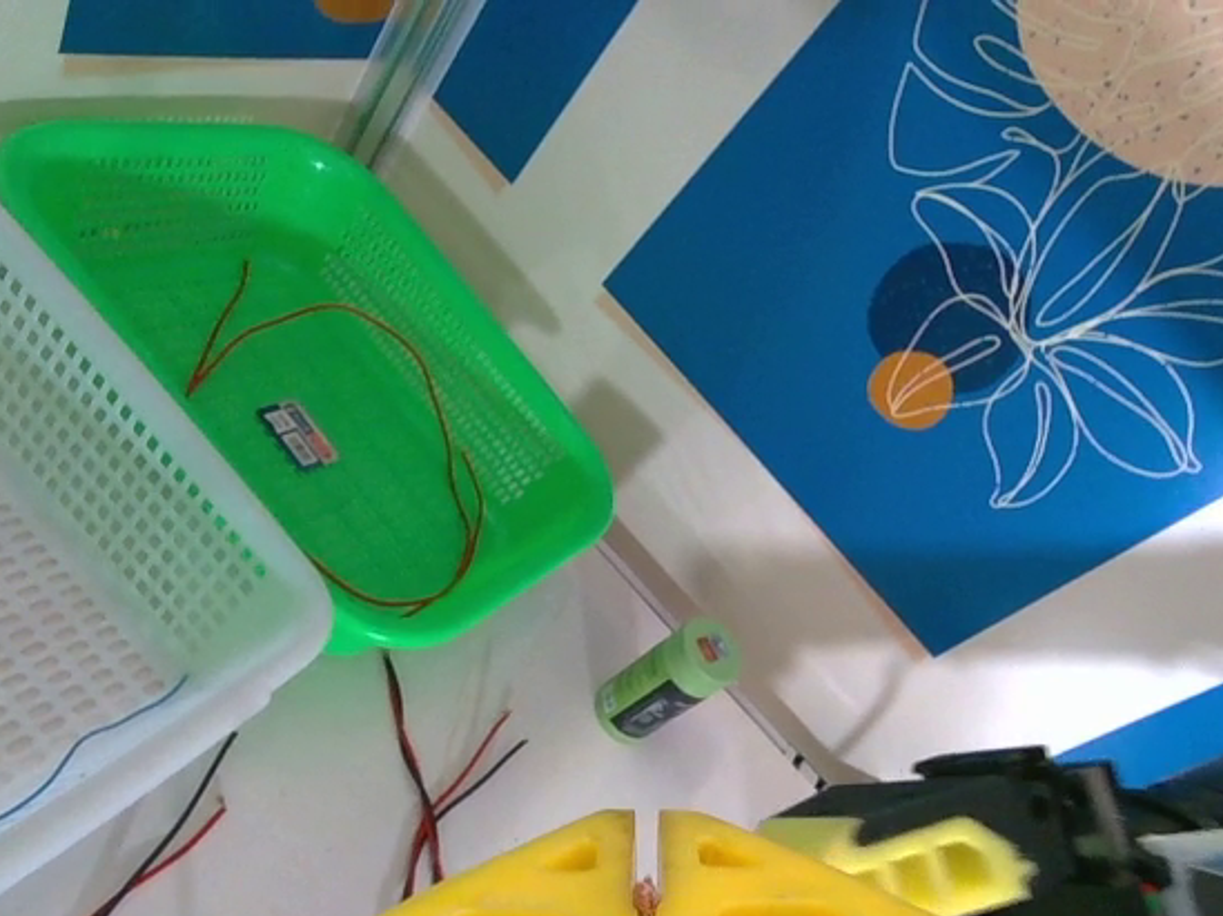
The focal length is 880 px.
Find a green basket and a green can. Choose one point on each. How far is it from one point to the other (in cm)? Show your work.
Green basket: at (152, 212), depth ≈ 57.5 cm
Green can: at (691, 667), depth ≈ 57.7 cm
Difference in the image plane ≈ 46.7 cm
Depth difference = 57.7 − 57.5 = 0.2 cm
Distance = √(difference in the image plane² + depth difference²) = √(46.7² + 0.2²) = 46.7 cm
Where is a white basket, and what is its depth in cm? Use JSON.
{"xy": [123, 607], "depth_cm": 46.3}
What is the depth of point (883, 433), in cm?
67.4
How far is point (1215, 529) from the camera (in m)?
0.599
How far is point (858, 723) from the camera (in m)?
0.795
